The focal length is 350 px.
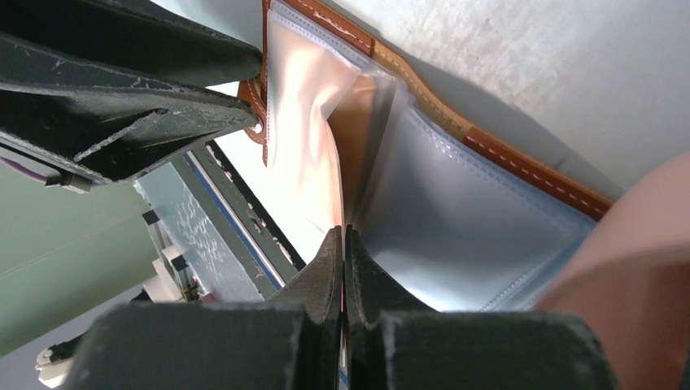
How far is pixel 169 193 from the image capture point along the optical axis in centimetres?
49.8

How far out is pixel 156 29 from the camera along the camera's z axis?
5.59 inches

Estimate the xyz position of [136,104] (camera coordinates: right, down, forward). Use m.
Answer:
(-0.083, -0.035, 0.136)

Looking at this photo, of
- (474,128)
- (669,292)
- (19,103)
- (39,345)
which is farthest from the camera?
(39,345)

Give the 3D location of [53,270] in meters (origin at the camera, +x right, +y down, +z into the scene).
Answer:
(-1.175, 0.299, 1.382)

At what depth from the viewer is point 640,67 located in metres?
0.07

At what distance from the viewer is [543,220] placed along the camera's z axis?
0.299 feet

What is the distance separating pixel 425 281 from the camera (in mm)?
140

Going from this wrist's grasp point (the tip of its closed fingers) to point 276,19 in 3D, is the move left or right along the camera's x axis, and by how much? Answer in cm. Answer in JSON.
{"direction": "left", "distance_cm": 2.6}

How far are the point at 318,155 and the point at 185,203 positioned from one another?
0.35 m

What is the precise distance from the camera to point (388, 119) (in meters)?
0.12

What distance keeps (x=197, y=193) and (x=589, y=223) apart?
0.35 metres

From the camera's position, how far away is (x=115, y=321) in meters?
0.03

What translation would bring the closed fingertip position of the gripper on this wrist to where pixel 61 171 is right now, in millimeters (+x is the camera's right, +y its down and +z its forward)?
(-129, -28, 9)

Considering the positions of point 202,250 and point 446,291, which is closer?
point 446,291

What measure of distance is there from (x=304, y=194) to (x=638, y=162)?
130 mm

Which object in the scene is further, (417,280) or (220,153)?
(220,153)

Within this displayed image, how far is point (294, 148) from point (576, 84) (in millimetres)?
114

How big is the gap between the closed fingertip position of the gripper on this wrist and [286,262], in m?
0.13

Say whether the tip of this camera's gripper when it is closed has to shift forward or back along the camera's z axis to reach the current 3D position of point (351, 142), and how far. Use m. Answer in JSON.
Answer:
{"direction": "back", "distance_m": 0.019}

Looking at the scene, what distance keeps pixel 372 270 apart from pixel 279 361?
0.219ft

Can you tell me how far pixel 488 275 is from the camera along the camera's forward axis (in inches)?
4.51

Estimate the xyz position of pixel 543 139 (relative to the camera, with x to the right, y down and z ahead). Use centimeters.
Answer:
(4.8, -1.4, 8.6)

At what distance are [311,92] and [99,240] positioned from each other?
1.64m

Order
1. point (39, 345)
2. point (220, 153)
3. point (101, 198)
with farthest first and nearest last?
point (39, 345) > point (101, 198) > point (220, 153)

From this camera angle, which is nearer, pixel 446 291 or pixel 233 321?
pixel 233 321

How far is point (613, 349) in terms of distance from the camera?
3.18 inches
